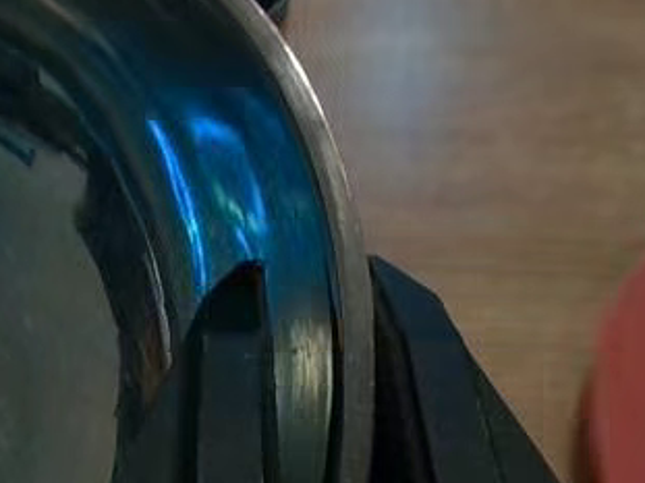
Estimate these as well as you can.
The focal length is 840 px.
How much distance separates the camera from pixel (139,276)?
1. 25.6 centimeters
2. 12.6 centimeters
2

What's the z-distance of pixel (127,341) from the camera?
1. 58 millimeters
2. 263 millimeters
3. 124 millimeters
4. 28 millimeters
3

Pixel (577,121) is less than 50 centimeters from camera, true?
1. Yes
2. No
1

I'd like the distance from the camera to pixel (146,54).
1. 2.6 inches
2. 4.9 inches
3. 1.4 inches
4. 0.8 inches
2

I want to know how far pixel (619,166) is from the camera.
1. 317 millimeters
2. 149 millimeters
1

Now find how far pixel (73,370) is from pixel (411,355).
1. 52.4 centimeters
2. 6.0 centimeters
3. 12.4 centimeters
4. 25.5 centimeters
2

